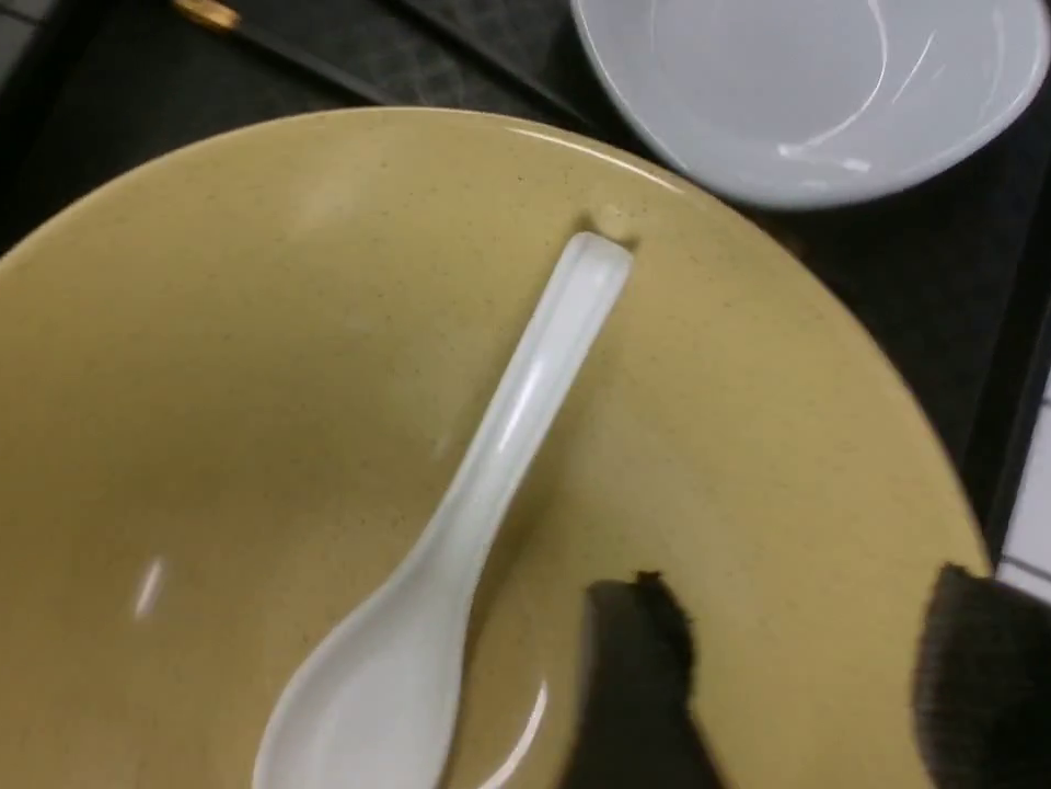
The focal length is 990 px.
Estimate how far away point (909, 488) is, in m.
0.203
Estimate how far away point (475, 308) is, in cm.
25.1
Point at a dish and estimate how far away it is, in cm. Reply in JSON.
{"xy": [809, 102], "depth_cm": 31.2}
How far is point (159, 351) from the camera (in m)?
0.237
